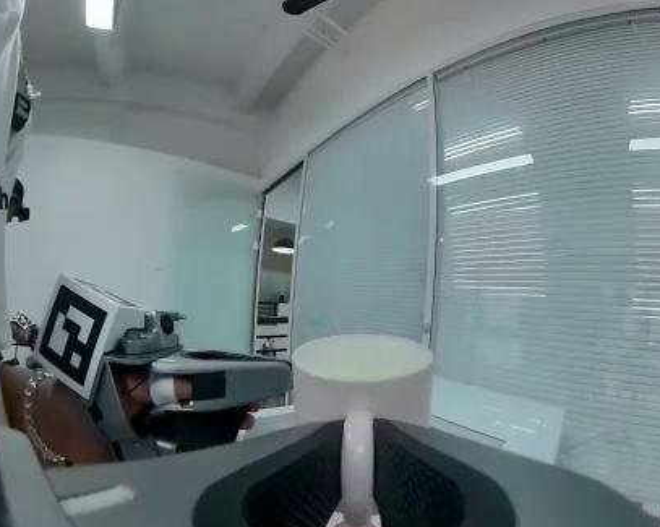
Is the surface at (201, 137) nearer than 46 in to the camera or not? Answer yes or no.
no
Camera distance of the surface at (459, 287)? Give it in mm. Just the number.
795
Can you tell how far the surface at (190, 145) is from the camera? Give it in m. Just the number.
2.720
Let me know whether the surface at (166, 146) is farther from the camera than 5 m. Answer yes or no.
no
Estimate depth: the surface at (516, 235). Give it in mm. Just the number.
666
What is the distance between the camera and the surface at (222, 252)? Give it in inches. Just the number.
111.1
